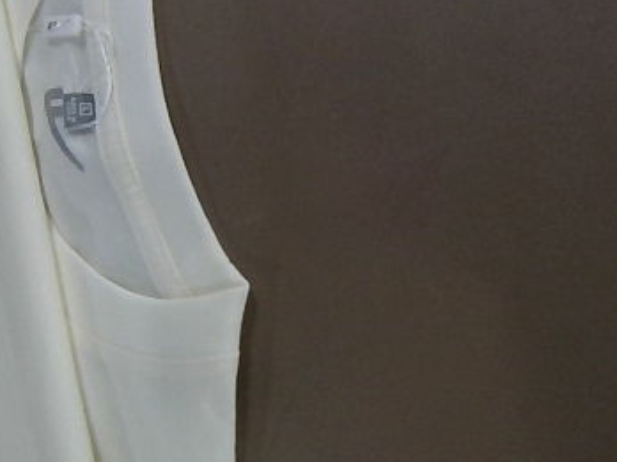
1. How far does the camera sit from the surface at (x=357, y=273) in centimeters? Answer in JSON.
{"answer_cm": 27}
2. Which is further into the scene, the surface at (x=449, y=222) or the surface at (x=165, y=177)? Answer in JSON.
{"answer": "surface at (x=165, y=177)"}
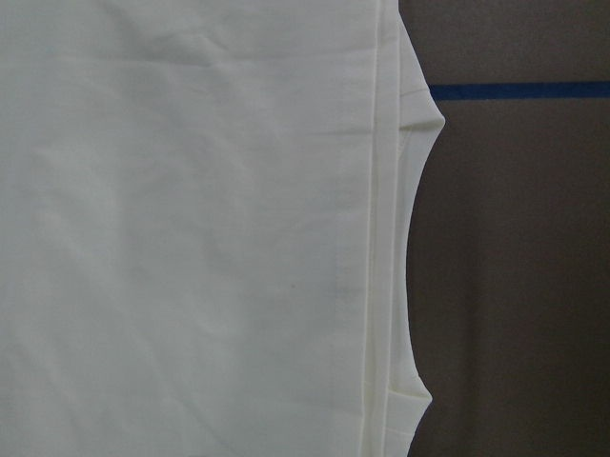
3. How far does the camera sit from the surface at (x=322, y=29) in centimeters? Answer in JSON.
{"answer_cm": 28}
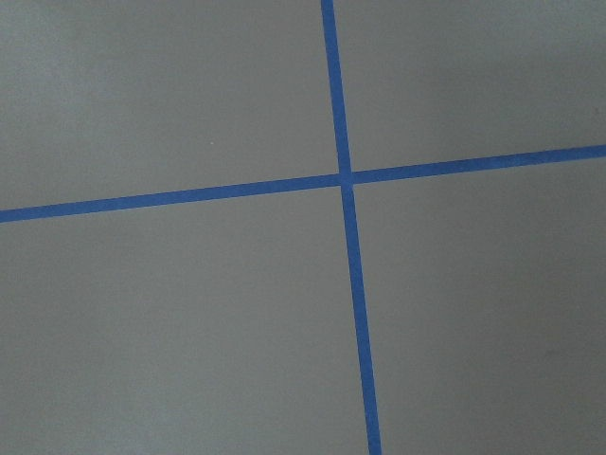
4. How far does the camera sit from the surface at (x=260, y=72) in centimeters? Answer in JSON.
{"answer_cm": 36}
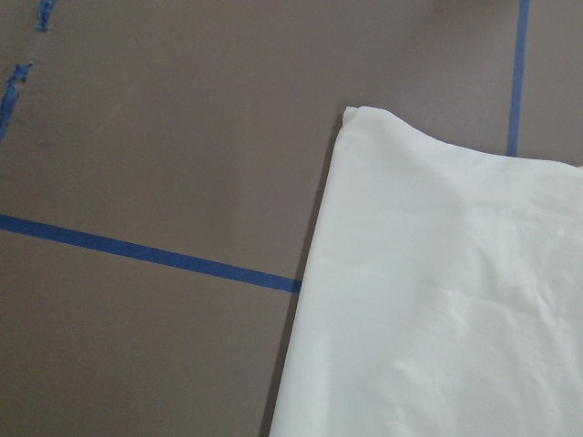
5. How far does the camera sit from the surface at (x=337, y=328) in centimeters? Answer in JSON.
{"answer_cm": 31}
